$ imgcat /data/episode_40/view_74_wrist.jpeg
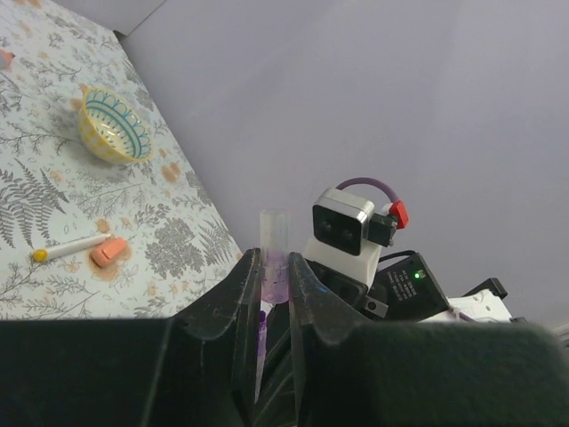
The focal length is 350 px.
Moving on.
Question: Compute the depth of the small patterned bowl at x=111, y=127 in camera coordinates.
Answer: 542mm

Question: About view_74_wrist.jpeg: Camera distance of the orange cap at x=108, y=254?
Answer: 411mm

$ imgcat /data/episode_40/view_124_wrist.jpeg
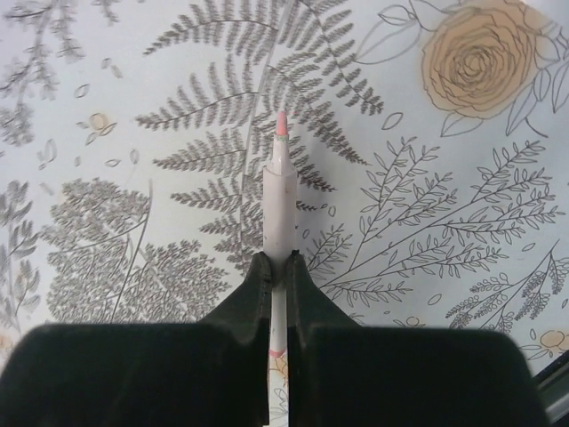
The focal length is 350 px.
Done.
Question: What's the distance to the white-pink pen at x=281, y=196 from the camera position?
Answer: 126mm

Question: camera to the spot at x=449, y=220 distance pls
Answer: 154mm

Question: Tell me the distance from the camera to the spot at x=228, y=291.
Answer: 185mm

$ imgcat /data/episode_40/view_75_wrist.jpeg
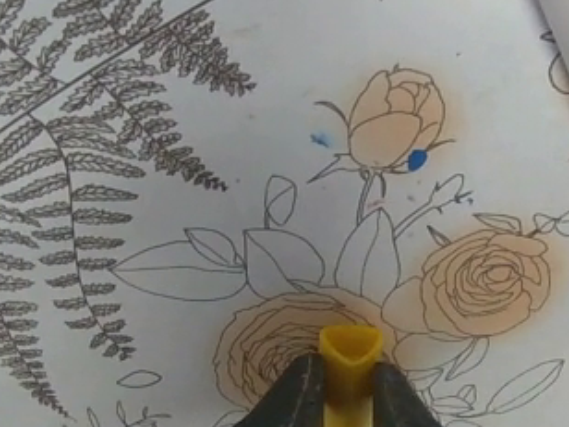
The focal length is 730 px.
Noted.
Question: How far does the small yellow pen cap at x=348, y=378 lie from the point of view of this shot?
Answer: 141mm

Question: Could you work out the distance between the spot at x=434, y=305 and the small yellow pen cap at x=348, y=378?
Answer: 23mm

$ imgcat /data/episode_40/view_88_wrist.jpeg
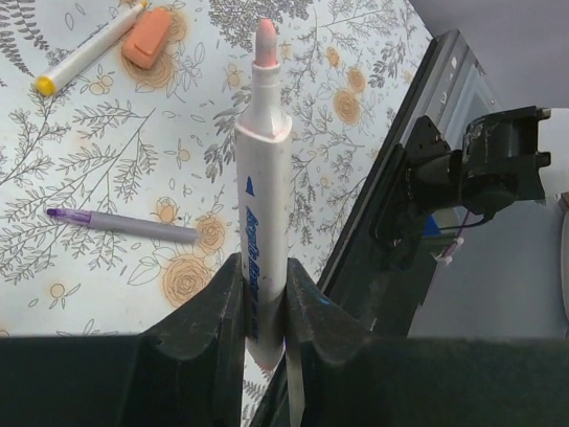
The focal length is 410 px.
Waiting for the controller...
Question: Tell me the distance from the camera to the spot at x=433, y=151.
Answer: 527mm

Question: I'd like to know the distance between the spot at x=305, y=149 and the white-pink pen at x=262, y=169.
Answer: 318mm

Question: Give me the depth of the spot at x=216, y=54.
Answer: 351mm

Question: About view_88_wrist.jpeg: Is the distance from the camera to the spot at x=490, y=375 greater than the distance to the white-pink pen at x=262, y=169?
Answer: Nope

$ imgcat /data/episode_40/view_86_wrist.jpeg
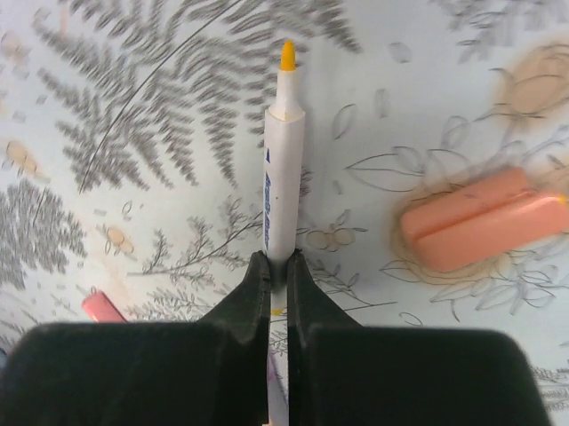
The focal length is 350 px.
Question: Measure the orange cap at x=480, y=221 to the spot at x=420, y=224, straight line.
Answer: 18mm

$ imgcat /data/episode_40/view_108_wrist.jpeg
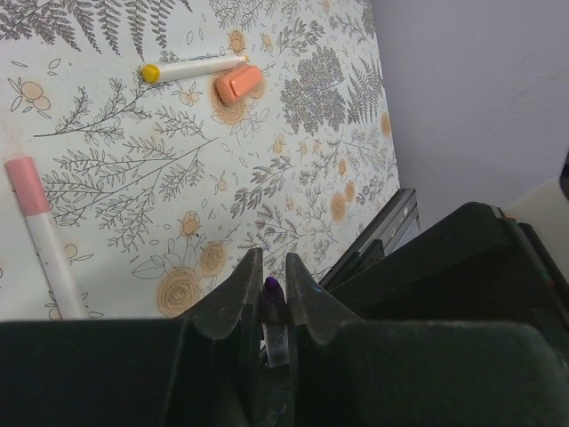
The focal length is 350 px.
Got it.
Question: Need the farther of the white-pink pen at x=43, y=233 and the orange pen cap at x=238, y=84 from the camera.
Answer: The orange pen cap

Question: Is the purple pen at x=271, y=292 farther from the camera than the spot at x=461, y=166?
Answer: Nope

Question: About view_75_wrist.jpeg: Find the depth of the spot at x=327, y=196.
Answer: 133mm

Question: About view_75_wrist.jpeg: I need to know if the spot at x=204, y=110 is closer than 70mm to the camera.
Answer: Nope

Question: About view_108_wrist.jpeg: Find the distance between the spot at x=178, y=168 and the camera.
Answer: 269mm

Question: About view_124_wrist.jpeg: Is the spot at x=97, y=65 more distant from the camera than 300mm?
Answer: Nope

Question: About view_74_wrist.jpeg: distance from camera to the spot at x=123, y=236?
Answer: 472mm

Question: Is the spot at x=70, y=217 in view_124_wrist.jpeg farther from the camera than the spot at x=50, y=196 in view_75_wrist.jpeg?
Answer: Yep

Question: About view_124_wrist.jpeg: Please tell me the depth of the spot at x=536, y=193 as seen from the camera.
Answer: 144mm

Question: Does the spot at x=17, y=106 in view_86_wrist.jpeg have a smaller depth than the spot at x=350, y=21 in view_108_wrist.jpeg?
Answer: Yep

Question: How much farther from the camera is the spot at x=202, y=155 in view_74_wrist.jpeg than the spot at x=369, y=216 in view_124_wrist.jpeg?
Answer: 653mm

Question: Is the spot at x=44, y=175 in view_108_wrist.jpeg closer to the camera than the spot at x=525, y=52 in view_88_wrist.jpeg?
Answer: Yep

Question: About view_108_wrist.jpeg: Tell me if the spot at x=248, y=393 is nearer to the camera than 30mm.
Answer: Nope

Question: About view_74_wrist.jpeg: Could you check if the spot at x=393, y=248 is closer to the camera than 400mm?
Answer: Nope

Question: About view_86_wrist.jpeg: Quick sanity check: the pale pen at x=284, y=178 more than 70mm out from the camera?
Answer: Yep

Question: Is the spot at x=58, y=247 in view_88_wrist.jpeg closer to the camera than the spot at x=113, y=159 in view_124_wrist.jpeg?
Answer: Nope

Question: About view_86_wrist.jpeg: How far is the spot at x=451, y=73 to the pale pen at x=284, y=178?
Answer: 60mm

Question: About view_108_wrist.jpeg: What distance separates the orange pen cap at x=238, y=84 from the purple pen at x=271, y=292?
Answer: 222mm

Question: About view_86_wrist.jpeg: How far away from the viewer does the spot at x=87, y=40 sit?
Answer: 127mm

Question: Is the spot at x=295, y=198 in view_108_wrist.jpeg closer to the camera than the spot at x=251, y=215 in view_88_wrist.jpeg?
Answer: Nope

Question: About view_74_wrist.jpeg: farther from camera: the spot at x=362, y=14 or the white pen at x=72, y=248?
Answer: The spot at x=362, y=14

